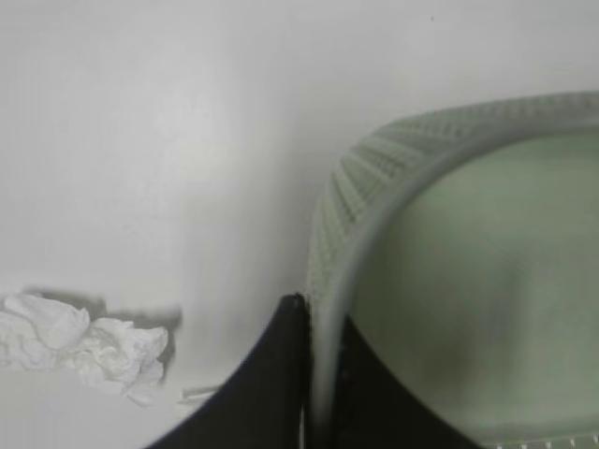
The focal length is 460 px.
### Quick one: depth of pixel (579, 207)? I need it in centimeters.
Approximately 16.7 centimeters.

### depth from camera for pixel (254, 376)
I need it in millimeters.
Approximately 81 millimeters.

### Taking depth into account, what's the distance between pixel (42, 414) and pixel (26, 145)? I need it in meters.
Approximately 0.143 meters.

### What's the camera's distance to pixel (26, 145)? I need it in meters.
Approximately 0.226 meters.

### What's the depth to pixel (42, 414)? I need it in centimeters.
Approximately 24.8 centimeters.

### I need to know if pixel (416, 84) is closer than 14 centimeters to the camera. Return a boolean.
False

